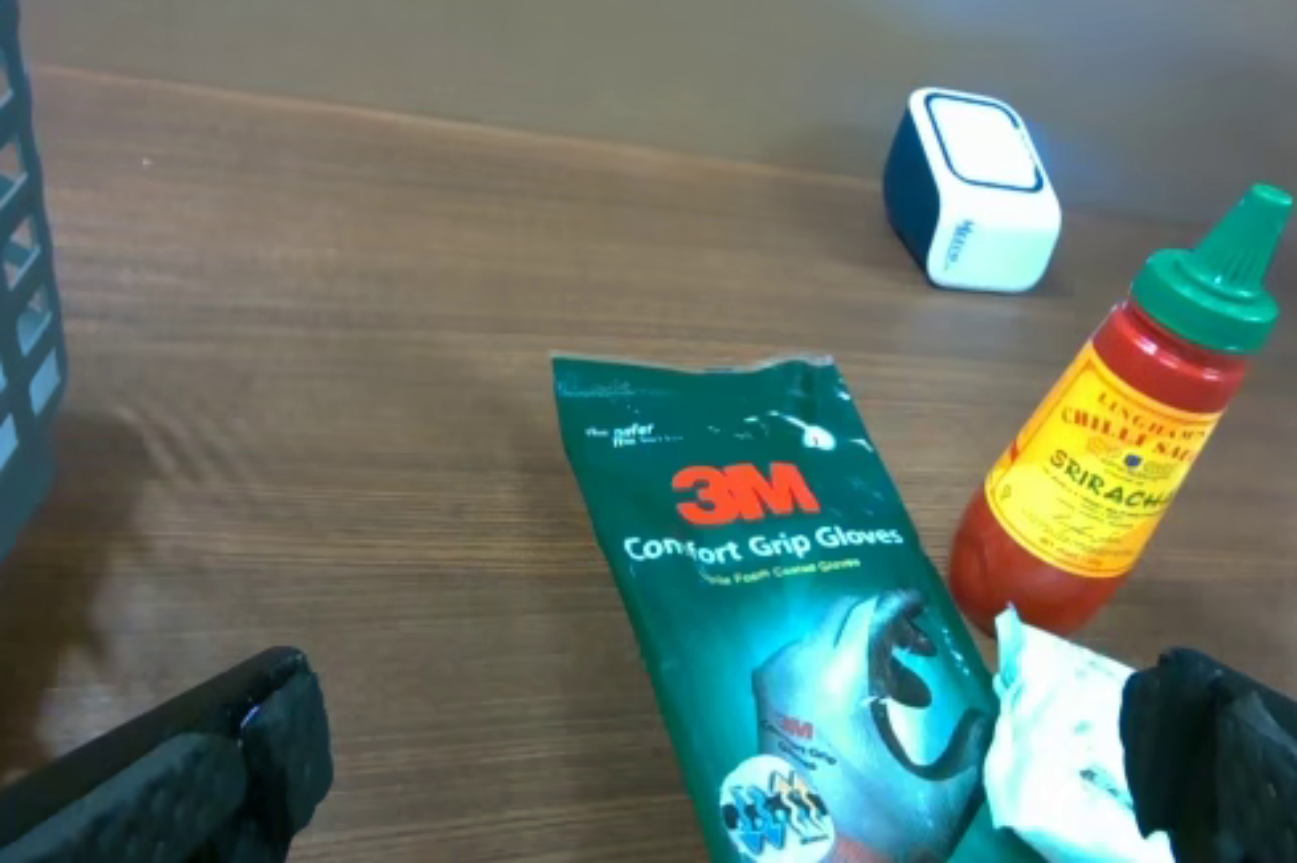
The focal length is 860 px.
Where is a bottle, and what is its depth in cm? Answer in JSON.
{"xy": [1068, 506], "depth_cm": 30.0}
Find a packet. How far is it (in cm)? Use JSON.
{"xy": [808, 652], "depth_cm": 28.2}
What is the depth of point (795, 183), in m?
0.62
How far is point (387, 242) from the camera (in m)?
0.45
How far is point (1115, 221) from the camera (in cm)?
71.5
